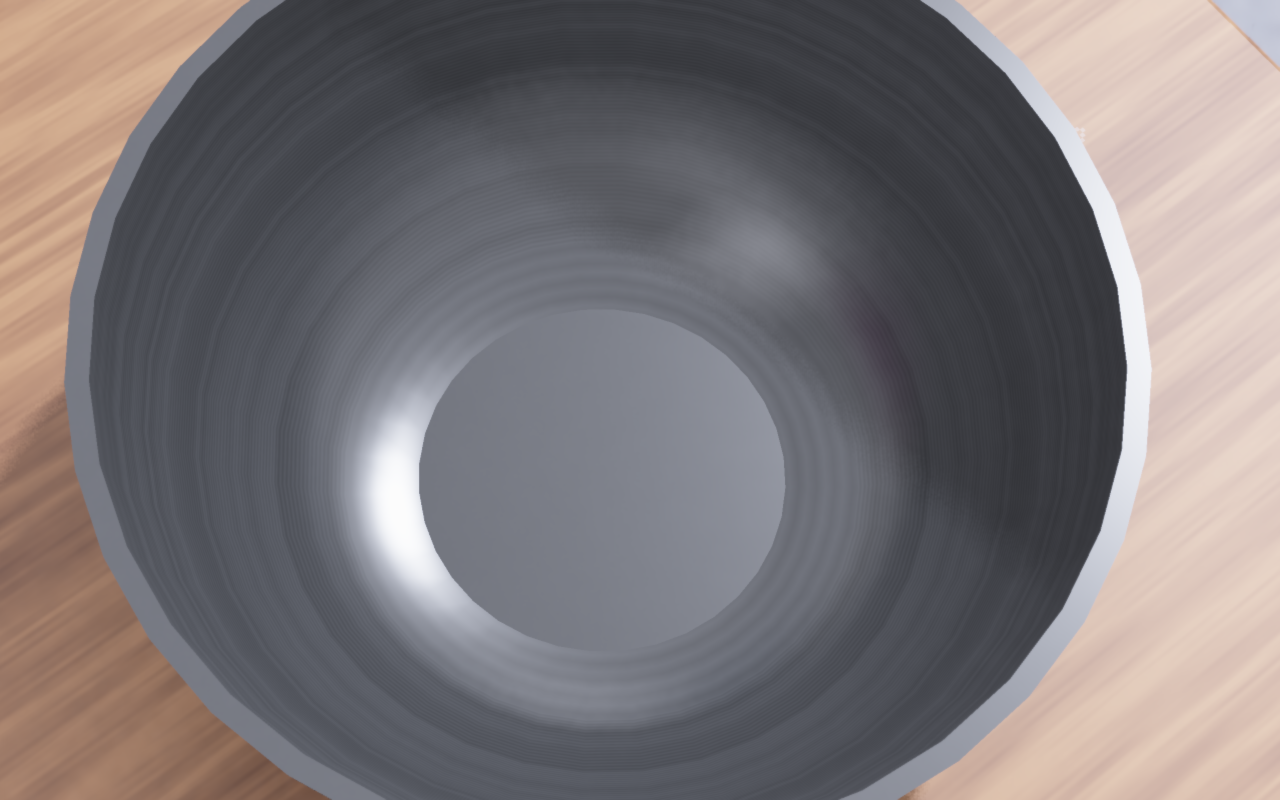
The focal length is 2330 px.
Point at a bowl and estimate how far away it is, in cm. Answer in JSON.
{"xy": [608, 392], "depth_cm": 34.2}
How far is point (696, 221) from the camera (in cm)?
34.7
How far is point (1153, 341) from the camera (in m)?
0.353
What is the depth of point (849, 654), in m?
0.319
